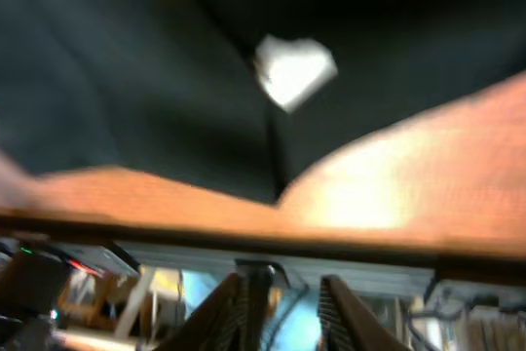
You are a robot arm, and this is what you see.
### left or right to line up w/ the black shirt at (119, 88)?
left

### how do i move the hand so it points straight at the small white label at (294, 66), left/right and up/down
(in inches) Leave out the unit. Positive means left and up.
-0.2, +2.2

### What is the forward (approach-axis) distance from the jaw tips to the black shirt at (119, 88) in inches? Leave out the unit.
4.5

### Looking down the gripper's axis, how far ahead of the tips is the small white label at (294, 66) in inches? Leave out the unit.
3.5

### Self-check: in my camera frame, up or down to aim at the black shirt at (119, 88)?
up

